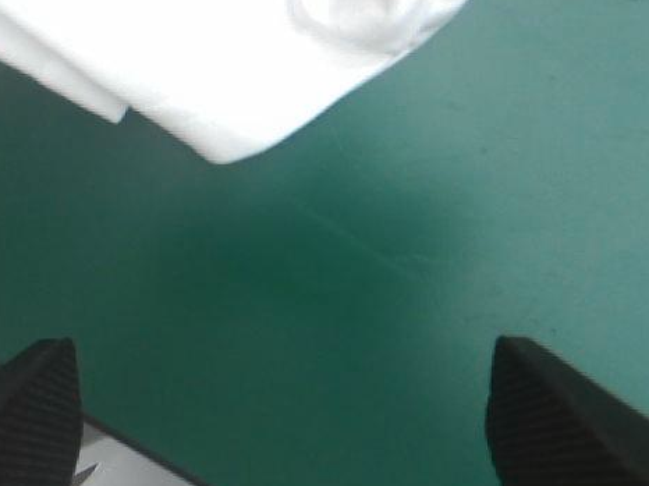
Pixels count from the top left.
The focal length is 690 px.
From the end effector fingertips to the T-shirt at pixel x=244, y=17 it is 9.5 centimeters.
